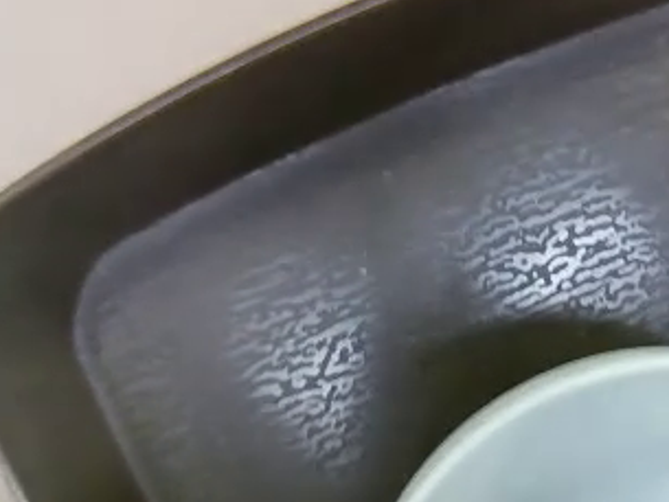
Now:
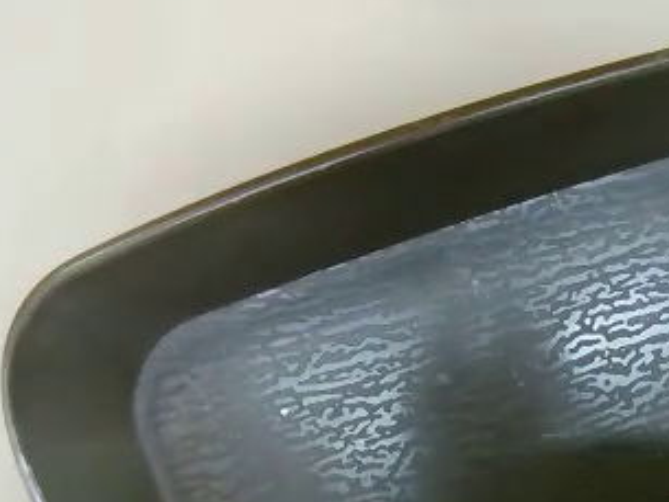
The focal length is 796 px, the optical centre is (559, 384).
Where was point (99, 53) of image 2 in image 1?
[18, 6]
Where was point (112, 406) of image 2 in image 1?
[51, 334]
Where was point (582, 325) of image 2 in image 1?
[494, 208]
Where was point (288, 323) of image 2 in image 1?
[213, 234]
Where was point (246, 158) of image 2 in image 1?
[161, 84]
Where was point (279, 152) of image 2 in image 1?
[192, 74]
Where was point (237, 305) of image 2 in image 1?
[162, 223]
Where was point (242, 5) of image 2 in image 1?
out of view
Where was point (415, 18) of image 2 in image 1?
out of view
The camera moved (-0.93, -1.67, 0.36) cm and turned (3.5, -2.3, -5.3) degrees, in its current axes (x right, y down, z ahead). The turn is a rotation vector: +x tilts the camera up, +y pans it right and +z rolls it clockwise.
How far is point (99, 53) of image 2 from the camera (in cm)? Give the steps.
Same point in image 1: (18, 6)
Lens distortion: too large to triangulate
Depth ≈ 15.1 cm
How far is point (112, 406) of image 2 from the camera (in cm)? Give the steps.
Same point in image 1: (51, 334)
Lens distortion: too large to triangulate
Depth ≈ 15.6 cm
